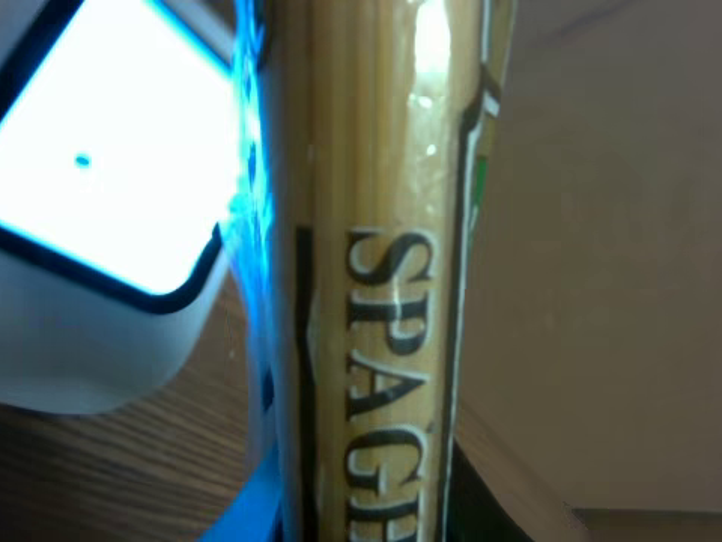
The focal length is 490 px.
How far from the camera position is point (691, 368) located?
367 millimetres

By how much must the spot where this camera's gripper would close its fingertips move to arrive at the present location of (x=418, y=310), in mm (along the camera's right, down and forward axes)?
(6, -30, -41)

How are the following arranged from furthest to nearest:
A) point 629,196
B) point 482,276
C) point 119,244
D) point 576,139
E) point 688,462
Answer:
point 688,462
point 482,276
point 629,196
point 576,139
point 119,244

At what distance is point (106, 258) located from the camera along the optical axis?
0.417 feet

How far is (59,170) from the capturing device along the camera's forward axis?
119mm

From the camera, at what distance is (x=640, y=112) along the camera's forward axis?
0.717ft

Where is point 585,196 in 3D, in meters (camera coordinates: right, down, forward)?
(0.122, -0.040, 0.263)

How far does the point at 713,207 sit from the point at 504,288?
129mm

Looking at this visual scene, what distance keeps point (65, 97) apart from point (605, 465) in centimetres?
57.2

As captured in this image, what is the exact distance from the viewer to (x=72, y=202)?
121 mm

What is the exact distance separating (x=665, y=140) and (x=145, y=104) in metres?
0.225

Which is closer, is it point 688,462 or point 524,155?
point 524,155

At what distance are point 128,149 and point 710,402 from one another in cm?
45.6

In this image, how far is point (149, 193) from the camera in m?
0.136

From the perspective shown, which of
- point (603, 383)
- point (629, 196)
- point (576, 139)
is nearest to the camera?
point (576, 139)

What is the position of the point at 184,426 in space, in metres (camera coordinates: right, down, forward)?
(-0.075, 0.066, 0.206)

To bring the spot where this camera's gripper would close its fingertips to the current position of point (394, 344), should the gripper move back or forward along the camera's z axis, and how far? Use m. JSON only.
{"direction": "back", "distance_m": 0.041}

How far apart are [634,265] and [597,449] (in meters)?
0.278

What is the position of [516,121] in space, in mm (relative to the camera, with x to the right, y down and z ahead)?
(75, -72, 234)

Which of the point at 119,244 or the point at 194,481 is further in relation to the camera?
the point at 194,481

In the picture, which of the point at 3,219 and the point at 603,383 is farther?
the point at 603,383

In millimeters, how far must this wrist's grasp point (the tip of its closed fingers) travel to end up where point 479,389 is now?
381

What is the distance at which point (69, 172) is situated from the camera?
0.121 m

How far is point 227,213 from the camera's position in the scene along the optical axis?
154 millimetres

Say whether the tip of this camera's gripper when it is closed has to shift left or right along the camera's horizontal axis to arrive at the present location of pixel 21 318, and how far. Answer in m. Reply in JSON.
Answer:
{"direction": "left", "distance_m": 0.083}

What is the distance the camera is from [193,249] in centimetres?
14.6
